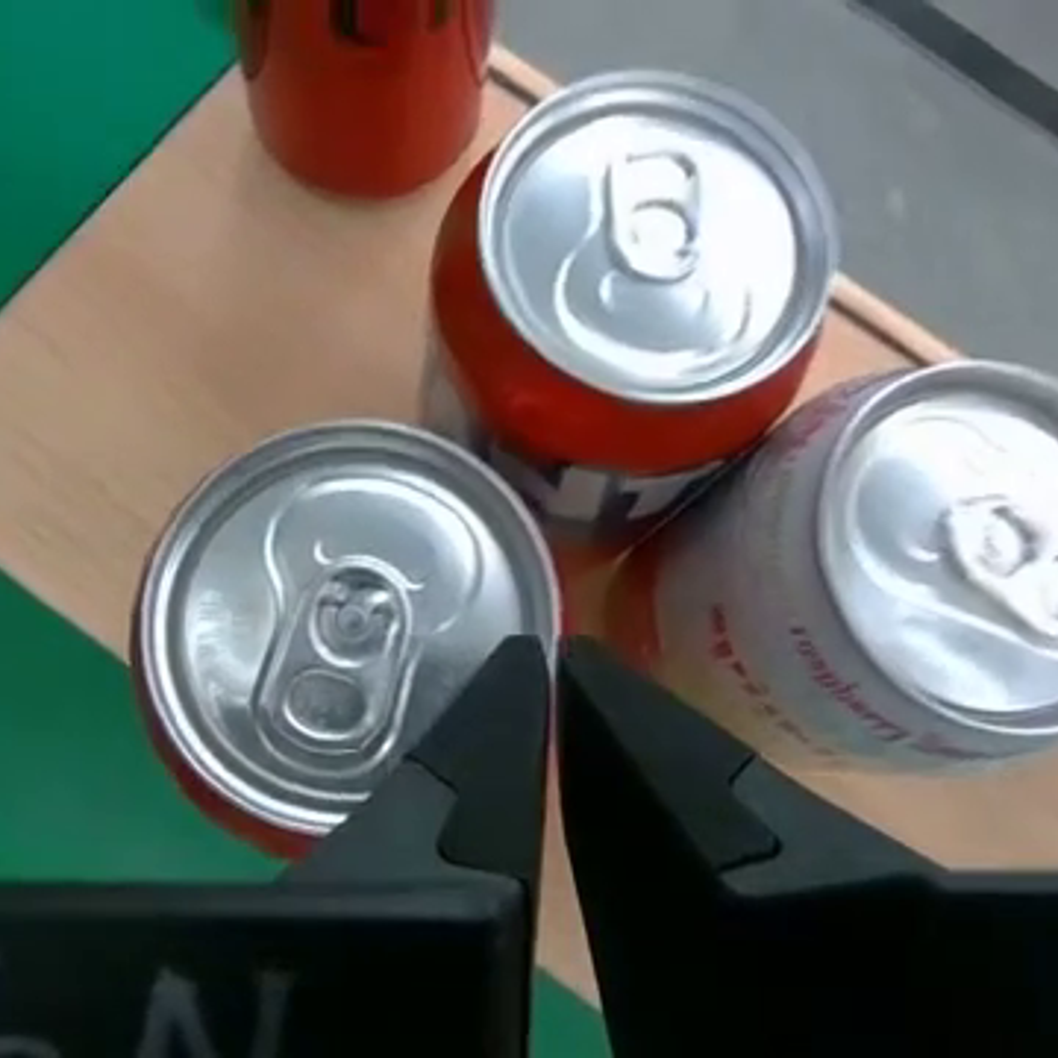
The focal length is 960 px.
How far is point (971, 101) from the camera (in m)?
1.35
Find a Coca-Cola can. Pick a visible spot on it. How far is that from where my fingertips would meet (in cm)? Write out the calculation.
Where the fingertips would meet: pixel (568, 688), depth ≈ 10.9 cm
Coca-Cola can: pixel (909, 601), depth ≈ 13.3 cm
Forward = object depth - fingertip depth = 13.3 - 10.9 = 2.4 cm
Right of the fingertips ≈ 5.0 cm
Down from the fingertips ≈ -0.8 cm
Total distance = √(forward² + right² + down²) = √(2.4² + 5.0² + (-0.8)²) = 5.6 cm
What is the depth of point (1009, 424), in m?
0.14
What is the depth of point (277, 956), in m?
0.04
